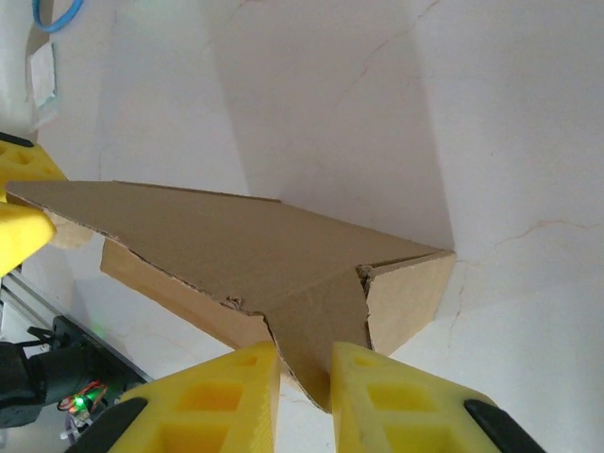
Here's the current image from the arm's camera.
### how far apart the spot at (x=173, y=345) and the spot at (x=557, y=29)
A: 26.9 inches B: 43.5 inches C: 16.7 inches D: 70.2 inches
C

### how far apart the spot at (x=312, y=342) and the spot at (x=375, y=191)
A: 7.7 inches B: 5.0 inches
A

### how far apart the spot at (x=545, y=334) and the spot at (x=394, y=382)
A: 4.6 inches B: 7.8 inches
B

